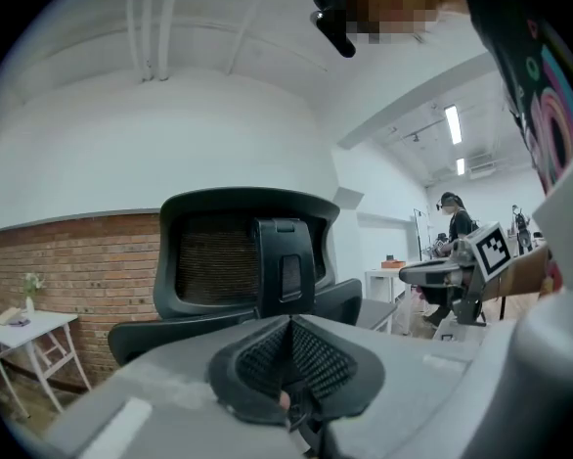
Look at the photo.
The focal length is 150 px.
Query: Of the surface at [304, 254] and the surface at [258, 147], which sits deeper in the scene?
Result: the surface at [258, 147]
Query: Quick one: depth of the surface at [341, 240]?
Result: 1.3 m
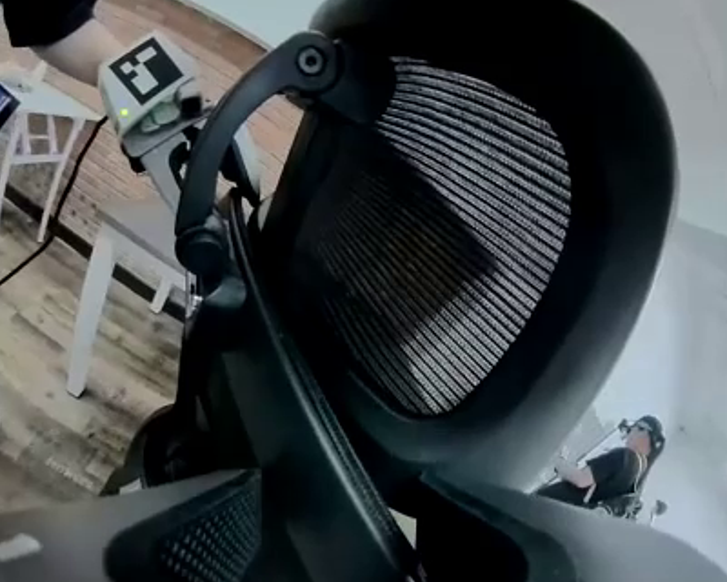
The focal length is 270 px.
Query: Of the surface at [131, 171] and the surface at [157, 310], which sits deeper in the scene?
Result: the surface at [157, 310]
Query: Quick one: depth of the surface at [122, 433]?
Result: 0.7 m
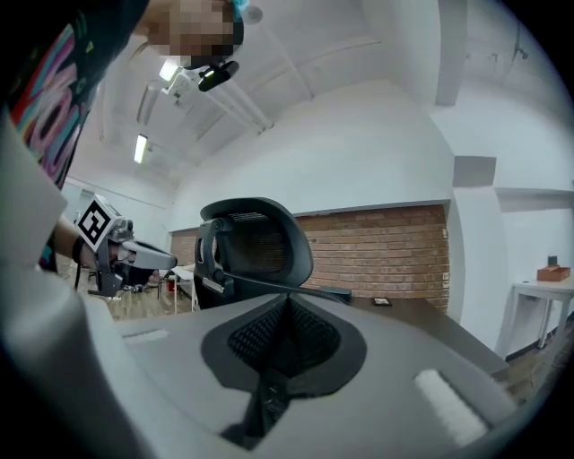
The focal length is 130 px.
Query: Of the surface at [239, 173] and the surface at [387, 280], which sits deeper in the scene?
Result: the surface at [239, 173]
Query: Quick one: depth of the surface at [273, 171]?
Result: 1.4 m
